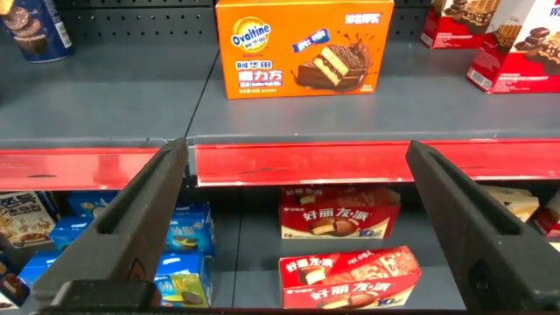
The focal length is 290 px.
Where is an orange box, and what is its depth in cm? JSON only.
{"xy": [302, 47], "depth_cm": 31.5}
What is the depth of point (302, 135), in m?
0.291
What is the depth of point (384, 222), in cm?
67.6
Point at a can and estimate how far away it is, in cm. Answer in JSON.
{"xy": [31, 20], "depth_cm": 40.1}
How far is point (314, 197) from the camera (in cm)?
65.1
